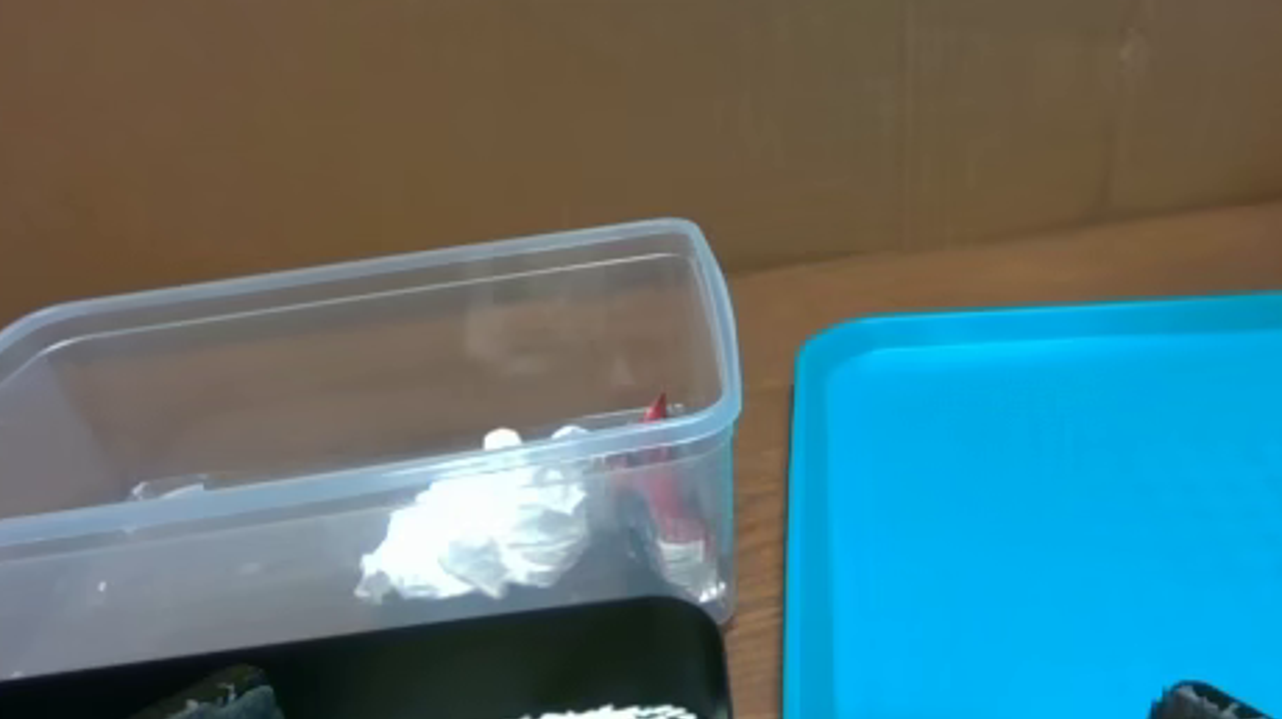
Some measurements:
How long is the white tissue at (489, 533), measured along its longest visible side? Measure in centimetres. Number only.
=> 6.4
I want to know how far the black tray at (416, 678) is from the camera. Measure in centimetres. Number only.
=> 28.9
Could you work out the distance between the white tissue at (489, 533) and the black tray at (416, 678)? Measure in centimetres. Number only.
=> 5.4
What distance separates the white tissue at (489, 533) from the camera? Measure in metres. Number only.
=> 0.284
